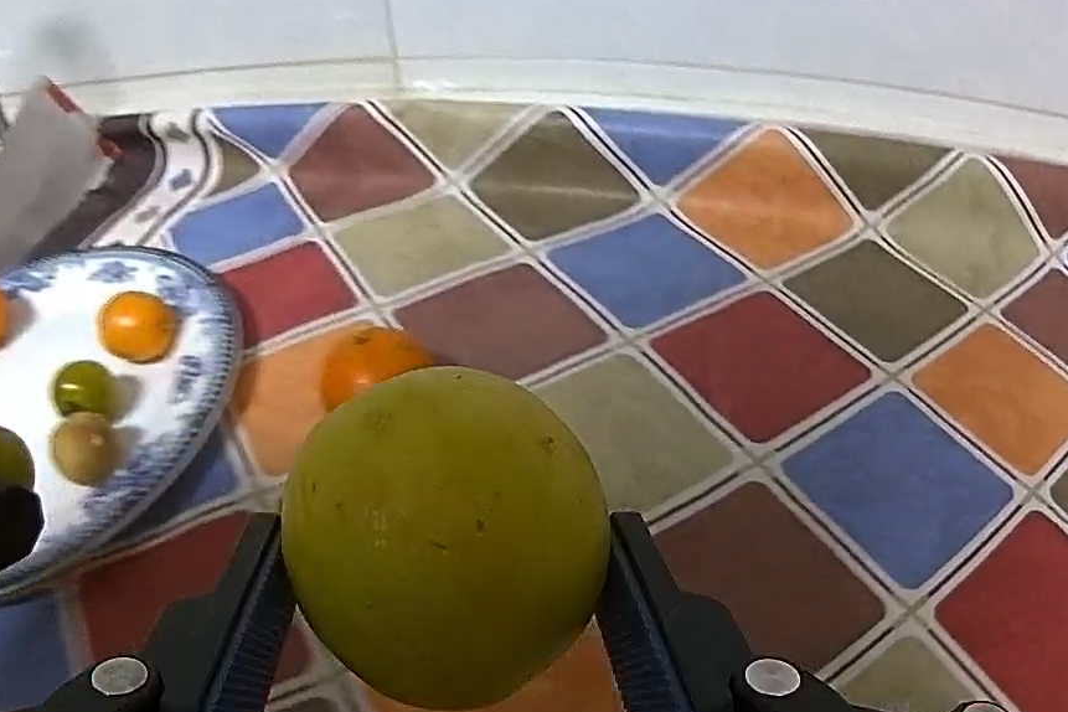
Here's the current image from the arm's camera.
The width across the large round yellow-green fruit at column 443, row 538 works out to 4.8 centimetres.
